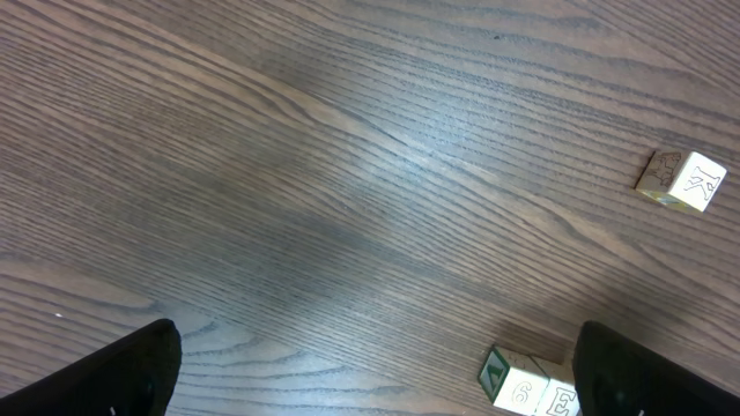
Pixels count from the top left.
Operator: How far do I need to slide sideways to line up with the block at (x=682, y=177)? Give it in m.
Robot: 0.198 m to the right.
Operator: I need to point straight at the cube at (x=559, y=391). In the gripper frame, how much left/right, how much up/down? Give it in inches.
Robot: 5.0 in to the right, 5.9 in down.
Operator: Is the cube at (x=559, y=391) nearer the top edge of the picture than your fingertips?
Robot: No.
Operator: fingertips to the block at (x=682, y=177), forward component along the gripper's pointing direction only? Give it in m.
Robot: Around 0.151 m.
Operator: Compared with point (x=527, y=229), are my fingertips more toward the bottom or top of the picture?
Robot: Bottom.
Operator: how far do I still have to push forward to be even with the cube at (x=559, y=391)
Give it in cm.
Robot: Around 10.2 cm.
